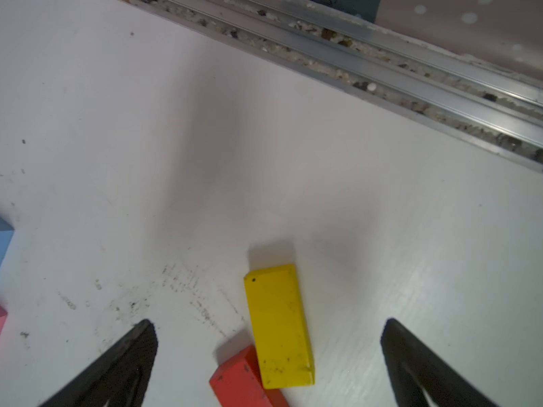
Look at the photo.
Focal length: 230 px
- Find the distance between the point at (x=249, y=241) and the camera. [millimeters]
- 151 mm.
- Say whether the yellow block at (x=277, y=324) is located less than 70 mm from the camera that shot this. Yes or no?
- No.
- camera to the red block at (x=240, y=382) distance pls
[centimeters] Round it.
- The red block at (x=240, y=382) sits about 14 cm away.
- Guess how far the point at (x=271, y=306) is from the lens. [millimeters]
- Close to 133 mm.
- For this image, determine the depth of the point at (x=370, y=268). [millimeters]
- I'd say 135 mm.
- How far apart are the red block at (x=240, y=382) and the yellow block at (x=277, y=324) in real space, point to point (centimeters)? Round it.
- 4 cm
